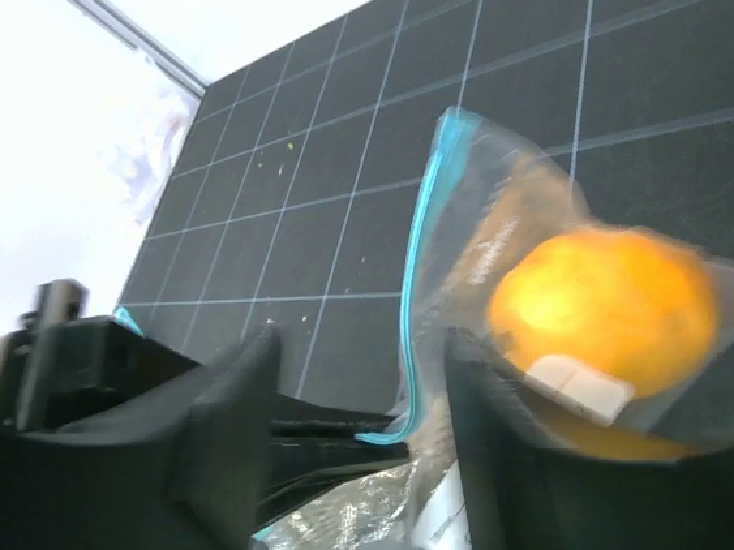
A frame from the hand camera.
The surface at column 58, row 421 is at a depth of 5.0 inches.
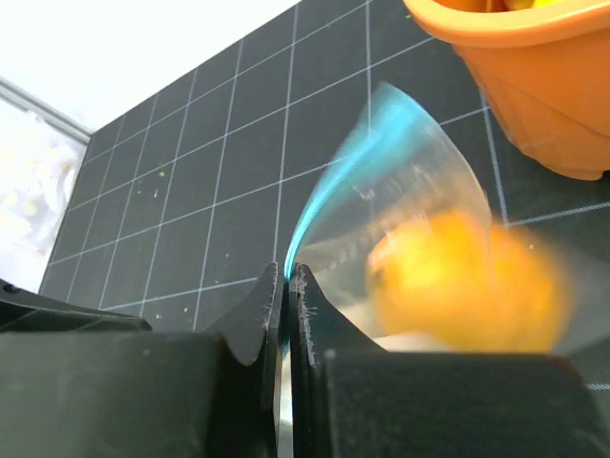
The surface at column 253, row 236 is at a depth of 17.7 inches.
